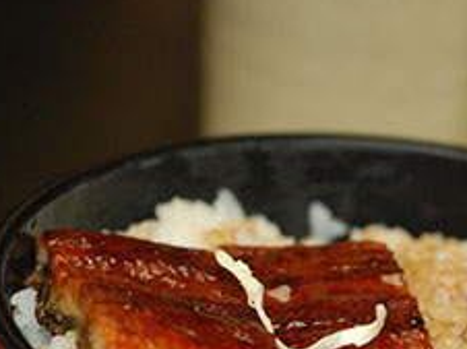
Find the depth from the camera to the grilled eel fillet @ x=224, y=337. 0.351 meters
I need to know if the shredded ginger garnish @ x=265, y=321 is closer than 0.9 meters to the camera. yes
